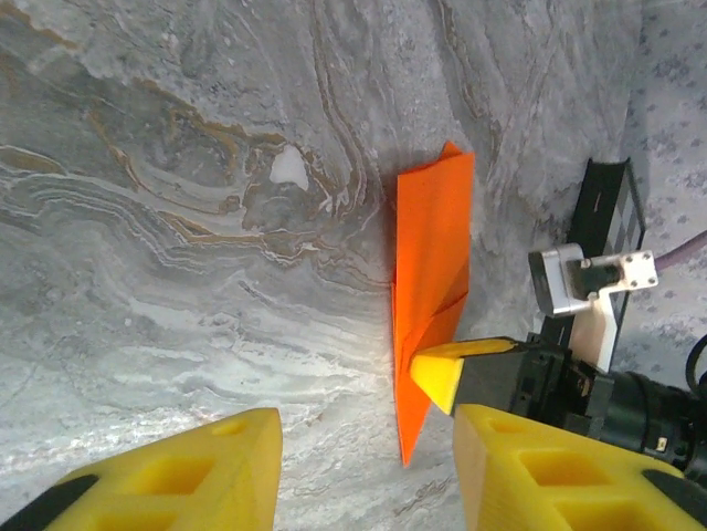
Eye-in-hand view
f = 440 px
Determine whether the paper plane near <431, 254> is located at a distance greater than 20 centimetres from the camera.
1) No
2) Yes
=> 2
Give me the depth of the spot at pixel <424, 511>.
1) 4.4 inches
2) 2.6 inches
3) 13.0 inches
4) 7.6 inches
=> 3
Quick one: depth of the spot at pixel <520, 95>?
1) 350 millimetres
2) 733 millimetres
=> 1
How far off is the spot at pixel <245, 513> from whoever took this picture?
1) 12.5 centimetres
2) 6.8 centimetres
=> 2
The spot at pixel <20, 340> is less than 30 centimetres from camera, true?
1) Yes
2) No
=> 1
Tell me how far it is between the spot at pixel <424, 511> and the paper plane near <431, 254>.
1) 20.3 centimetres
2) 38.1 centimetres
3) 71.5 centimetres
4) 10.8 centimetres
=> 1
